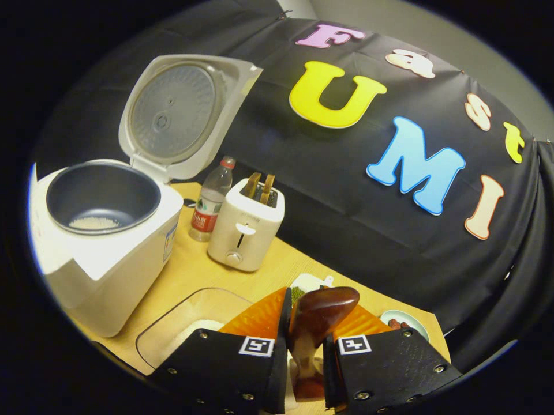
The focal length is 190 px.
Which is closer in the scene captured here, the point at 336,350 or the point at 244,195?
the point at 336,350

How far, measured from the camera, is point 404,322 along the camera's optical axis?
318 mm

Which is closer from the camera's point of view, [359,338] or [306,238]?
[359,338]

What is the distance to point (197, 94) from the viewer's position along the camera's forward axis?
0.206 m

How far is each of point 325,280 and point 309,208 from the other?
28.3cm

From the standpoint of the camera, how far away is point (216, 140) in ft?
0.722

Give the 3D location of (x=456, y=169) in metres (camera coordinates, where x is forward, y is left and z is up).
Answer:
(0.413, -0.628, 0.164)

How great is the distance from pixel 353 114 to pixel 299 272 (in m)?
0.586

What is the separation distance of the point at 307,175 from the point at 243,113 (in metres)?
0.380

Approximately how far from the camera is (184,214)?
1.619 ft

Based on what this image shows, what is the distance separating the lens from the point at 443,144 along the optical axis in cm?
42.2

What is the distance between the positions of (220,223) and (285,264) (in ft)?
0.724

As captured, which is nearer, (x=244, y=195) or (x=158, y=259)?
(x=158, y=259)

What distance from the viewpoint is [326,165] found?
0.578 meters

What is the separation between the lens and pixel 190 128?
0.760ft

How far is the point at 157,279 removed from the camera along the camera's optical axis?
27.0cm

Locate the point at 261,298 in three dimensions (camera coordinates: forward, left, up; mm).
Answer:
(322, 37, -199)

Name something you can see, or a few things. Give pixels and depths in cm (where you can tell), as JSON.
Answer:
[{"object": "worktop", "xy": [204, 271], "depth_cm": 34.2}, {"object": "white toaster-like holder", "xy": [244, 227], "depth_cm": 34.0}, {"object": "plastic bottle", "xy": [210, 199], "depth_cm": 37.8}, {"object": "rice cooker", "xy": [100, 248]}, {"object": "clear container", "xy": [187, 325]}, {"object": "wooden spoon", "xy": [314, 323], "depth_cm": 6.5}]
